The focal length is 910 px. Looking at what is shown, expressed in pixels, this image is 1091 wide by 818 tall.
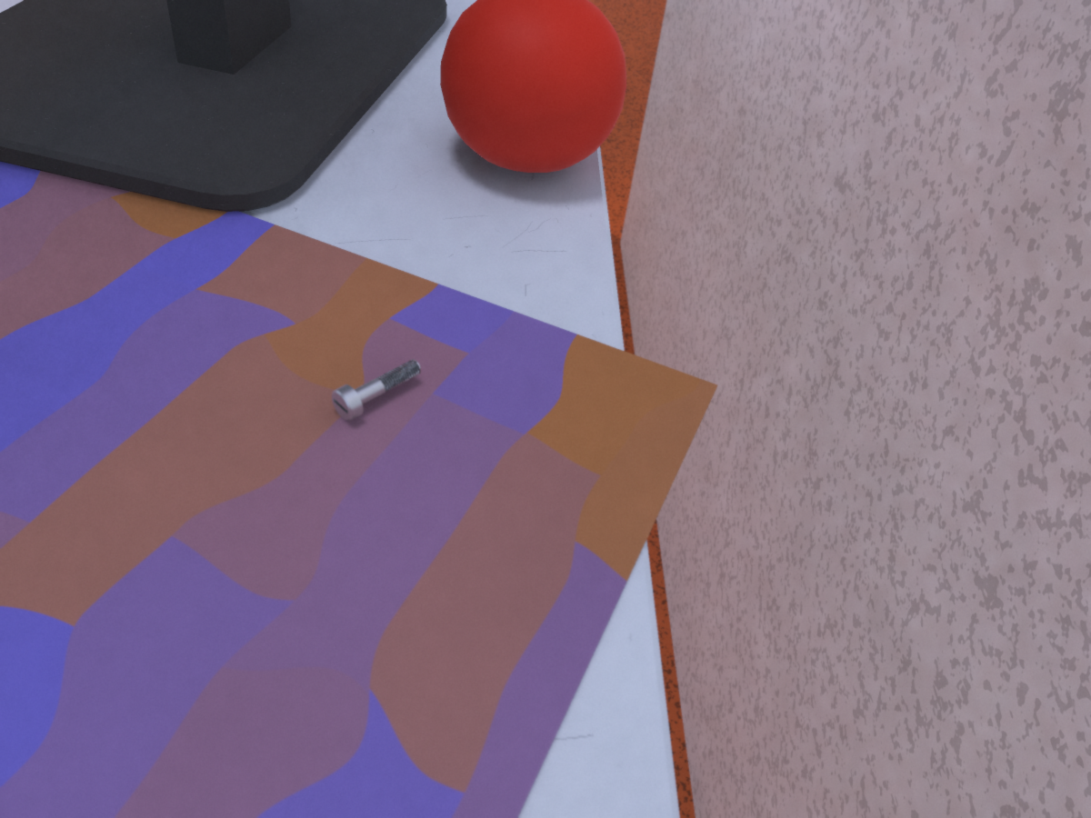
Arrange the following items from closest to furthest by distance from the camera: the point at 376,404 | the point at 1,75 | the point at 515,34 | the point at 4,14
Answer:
the point at 376,404
the point at 515,34
the point at 1,75
the point at 4,14

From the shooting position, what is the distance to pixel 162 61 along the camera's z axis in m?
0.379

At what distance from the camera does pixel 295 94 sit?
0.370m

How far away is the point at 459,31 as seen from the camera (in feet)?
1.086

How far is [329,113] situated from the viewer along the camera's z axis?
0.362 metres

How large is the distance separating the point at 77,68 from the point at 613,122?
0.216 m

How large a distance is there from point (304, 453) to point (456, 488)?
43 millimetres

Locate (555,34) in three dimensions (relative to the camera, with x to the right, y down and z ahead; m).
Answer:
(0.004, -0.131, 0.318)

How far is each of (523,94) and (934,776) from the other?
16.88 inches

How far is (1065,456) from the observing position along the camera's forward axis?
0.414 m

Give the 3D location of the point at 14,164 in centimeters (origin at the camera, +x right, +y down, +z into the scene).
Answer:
(-19.3, -8.8, 33.1)

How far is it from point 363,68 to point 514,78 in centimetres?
10.5

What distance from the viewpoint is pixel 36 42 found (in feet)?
1.243

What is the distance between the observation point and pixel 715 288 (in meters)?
1.034

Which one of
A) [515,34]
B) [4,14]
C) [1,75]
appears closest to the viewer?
[515,34]

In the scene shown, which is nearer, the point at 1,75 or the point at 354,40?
the point at 1,75

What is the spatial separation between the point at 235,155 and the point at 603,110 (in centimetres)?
13.5

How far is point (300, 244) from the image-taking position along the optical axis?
0.314 meters

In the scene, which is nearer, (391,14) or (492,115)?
(492,115)

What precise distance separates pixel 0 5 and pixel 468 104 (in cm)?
25.6

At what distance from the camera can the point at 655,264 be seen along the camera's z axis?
4.585 ft

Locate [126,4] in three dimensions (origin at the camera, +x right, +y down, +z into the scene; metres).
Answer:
(-0.190, -0.184, 0.415)

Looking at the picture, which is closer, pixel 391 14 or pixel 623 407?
pixel 623 407
